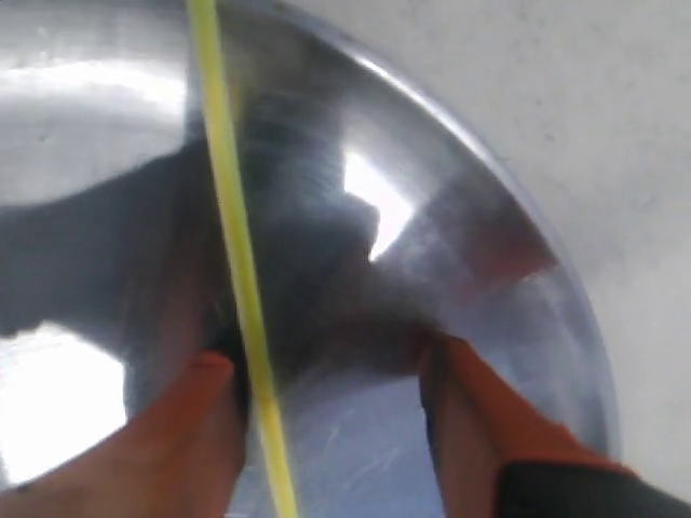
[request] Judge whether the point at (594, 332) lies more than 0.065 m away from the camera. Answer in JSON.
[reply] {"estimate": true}
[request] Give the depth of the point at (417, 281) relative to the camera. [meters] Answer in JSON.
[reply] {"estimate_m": 0.122}
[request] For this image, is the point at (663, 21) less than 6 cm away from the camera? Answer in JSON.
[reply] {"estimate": false}
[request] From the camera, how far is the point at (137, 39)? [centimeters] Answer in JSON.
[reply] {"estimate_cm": 9.8}
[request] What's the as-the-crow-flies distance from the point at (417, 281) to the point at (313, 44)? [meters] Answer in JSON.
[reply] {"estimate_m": 0.056}
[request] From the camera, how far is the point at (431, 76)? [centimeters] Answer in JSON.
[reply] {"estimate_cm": 10.6}
